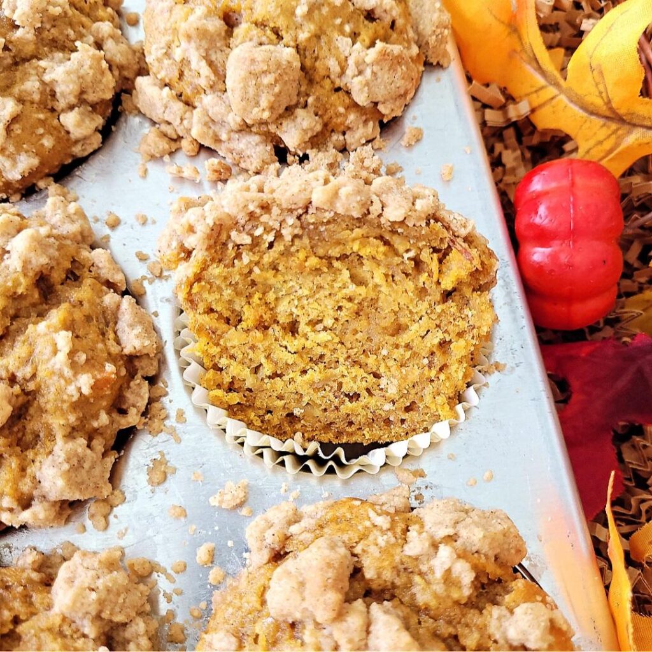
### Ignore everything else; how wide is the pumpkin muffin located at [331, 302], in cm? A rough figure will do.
7 cm.

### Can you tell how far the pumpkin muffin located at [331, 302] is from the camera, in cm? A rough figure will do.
21 cm.

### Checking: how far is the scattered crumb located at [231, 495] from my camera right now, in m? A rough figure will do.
0.21 m.

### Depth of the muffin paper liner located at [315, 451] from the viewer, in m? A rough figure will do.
0.22 m.

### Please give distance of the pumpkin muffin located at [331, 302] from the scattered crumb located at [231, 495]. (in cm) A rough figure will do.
5 cm.

